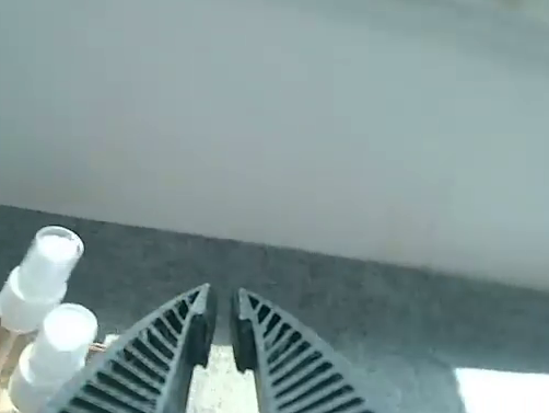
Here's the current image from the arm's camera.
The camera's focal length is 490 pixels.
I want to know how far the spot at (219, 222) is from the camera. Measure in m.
0.408 m
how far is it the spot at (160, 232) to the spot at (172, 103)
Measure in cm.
12.0 cm
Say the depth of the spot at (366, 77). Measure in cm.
32.6 cm
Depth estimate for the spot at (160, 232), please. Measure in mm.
406 mm
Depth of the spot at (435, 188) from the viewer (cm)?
39.4 cm
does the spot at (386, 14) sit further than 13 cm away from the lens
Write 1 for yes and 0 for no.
1
